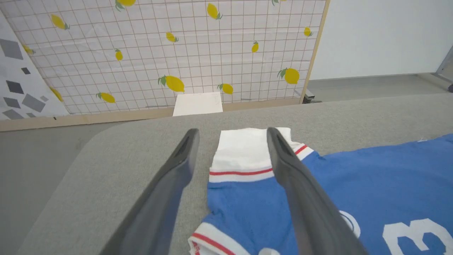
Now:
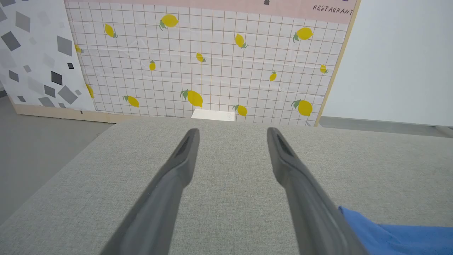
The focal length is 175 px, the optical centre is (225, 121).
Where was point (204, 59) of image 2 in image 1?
[176, 39]
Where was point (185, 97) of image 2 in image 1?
[164, 84]
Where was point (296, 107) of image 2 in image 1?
[282, 76]
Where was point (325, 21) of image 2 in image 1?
out of view
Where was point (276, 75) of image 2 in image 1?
[259, 46]
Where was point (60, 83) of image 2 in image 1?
[20, 91]
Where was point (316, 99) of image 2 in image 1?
[303, 65]
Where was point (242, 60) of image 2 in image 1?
[220, 34]
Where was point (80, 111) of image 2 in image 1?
[53, 117]
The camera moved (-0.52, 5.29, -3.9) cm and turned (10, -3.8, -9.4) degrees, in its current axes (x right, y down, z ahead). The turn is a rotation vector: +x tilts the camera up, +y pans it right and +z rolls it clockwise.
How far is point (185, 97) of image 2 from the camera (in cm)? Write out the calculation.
Match in image 1: (164, 84)
Lens distortion: small
Without the rotation = (164, 84) rotated by (-10, 3.8, 9.4) degrees = (182, 107)
Disparity in y = 107 - 97 = 10 px
Pixels from centre = 107 - 121 = -14 px
Depth = (focal length * move down - pixels from centre * move ahead) / disparity = (175 * 5.29 - (-14) * (-3.9)) / 10 = (925.75 - 54.6) / 10 = 871.15 / 10 = 87.1 cm
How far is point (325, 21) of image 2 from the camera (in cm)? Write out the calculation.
Match in image 1: out of view, so can't triangulate
Estimated depth ~ 67.1 cm
